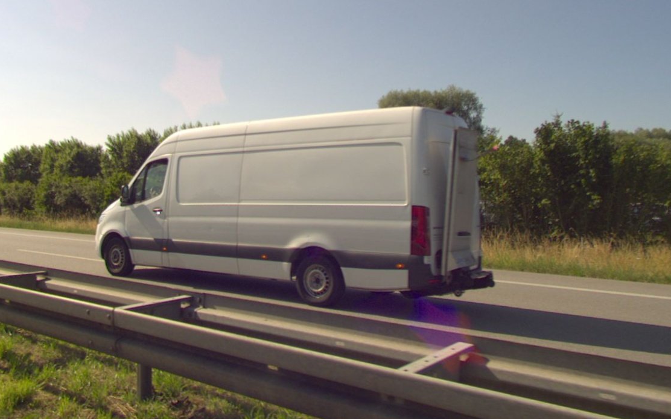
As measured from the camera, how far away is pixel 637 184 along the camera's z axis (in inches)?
245

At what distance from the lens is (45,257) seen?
1354cm

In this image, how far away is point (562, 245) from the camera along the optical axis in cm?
648

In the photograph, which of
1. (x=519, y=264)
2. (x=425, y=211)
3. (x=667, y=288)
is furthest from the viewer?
(x=425, y=211)

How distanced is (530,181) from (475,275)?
1162 millimetres

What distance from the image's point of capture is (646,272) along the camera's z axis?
6.15 metres

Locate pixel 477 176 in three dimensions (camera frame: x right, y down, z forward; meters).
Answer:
(1.54, -0.36, 7.02)

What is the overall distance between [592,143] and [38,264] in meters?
10.5

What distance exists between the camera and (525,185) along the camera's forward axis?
22.0 feet

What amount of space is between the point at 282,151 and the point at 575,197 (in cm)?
374

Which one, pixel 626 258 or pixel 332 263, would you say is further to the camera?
pixel 332 263

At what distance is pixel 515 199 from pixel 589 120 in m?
1.04

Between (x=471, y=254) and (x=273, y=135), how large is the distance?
128 inches

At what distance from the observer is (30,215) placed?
41706mm

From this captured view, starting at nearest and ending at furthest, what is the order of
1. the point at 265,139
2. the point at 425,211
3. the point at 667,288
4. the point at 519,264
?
the point at 667,288, the point at 519,264, the point at 425,211, the point at 265,139

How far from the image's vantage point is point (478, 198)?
6.96 metres

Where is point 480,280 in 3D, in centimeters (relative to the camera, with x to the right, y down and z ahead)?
(156, 74, 701)

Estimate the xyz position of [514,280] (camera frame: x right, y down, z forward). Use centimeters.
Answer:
(185, 71, 679)

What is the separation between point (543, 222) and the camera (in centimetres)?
662

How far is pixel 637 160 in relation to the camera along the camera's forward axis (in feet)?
20.4

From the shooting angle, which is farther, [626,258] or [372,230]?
[372,230]

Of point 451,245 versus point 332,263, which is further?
point 332,263

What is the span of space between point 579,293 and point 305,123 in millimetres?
3916
